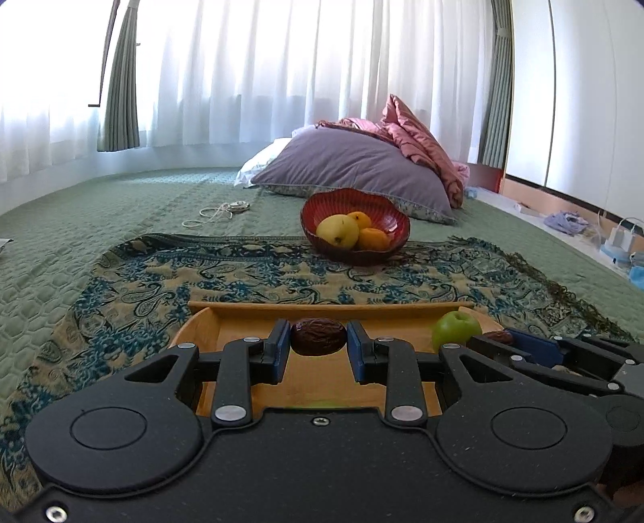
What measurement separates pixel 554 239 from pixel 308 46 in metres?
1.449

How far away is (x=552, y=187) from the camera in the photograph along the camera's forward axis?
1124 millimetres

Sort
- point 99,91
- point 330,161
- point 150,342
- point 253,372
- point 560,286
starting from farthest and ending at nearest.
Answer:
point 99,91 > point 330,161 > point 560,286 > point 150,342 > point 253,372

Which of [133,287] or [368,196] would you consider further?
[368,196]

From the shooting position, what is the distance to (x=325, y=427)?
0.186 feet

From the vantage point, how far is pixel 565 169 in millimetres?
1021

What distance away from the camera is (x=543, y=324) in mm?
362

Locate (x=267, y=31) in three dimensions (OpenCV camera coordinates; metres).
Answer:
(-0.286, -1.176, 1.257)

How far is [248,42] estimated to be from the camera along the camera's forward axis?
1.270 m

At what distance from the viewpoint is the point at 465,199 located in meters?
1.227

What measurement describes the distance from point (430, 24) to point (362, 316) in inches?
70.68

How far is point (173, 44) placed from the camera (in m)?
1.201

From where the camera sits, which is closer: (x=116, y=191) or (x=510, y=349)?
(x=510, y=349)

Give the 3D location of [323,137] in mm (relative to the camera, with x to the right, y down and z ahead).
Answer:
(10, -413, 1018)

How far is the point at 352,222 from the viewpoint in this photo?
541 mm

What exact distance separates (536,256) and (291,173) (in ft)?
2.607

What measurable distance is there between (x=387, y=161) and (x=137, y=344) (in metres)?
0.891

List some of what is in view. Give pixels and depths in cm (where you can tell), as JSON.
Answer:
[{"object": "green apple", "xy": [457, 330], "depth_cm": 27.6}, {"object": "purple pillow", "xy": [354, 165], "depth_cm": 93.7}, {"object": "white cord", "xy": [217, 210]}, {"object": "wooden tray", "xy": [330, 311], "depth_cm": 35.0}, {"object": "red bowl", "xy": [389, 219], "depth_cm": 61.5}, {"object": "wrinkled brown date", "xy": [318, 336], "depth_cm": 14.1}]
